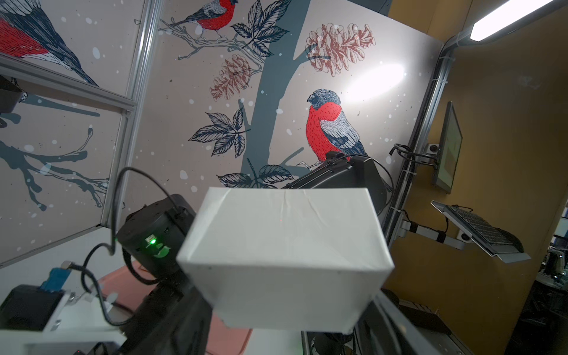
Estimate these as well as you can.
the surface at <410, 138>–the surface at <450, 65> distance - 25.7 cm
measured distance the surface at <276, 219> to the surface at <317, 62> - 73.8 cm
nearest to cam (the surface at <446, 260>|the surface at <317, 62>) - the surface at <317, 62>
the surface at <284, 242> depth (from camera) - 7.0 cm
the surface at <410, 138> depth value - 73.9 cm
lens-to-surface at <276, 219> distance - 7.7 cm
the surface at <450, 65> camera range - 69.2 cm
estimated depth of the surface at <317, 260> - 6.5 cm
